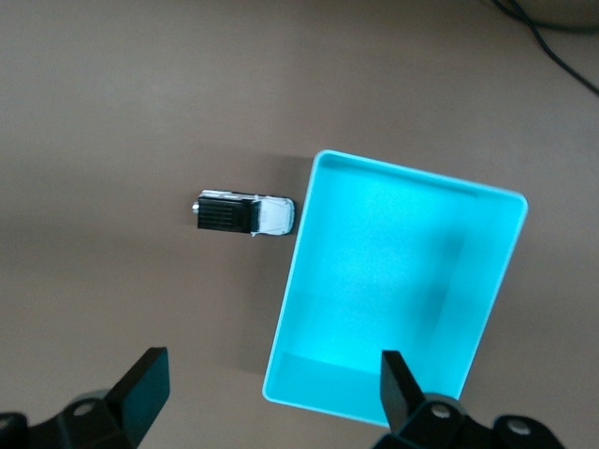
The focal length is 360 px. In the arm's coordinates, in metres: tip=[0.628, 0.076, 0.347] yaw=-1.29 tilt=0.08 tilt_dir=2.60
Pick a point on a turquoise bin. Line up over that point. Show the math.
Turquoise bin: at (309, 243)
Spot straight below the gripper: (300, 253)
Offset right in the image: about 0.006 m
Offset up in the image: about -0.008 m, ignoring height (the point only appears above the landing spot because of the viewpoint)
Image right, in the arm's axes = (cos(yaw), sin(yaw)) = (cos(-1.29), sin(-1.29)) = (0.277, -0.961)
Image up, in the arm's axes = (-sin(yaw), cos(yaw)) = (0.961, 0.277)
Move = offset right * image right + offset up * image up = 0.006 * (0.277, -0.961) + (-0.008) * (0.961, 0.277) = (-0.006, -0.008) m
Target = tip + move = (0.628, 0.076) + (-0.006, -0.008) = (0.622, 0.068) m
Distance to move = sqrt((-0.006)^2 + (-0.008)^2) = 0.010 m
Lined up before the move (within 0.02 m)? 0.010 < 0.02, so yes
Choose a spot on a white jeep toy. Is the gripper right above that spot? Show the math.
White jeep toy: at (243, 214)
Spot straight below the gripper: (300, 253)
Offset right in the image: about -0.062 m
Offset up in the image: about 0.034 m
Image right, in the arm's axes = (cos(yaw), sin(yaw)) = (cos(-1.29), sin(-1.29)) = (0.277, -0.961)
Image up, in the arm's axes = (-sin(yaw), cos(yaw)) = (0.961, 0.277)
Move = offset right * image right + offset up * image up = -0.062 * (0.277, -0.961) + 0.034 * (0.961, 0.277) = (0.015, 0.069) m
Target = tip + move = (0.628, 0.076) + (0.015, 0.069) = (0.643, 0.145) m
Distance to move = sqrt(0.015^2 + 0.069^2) = 0.071 m
Lined up (within 0.02 m)? 0.071 >= 0.02, so no
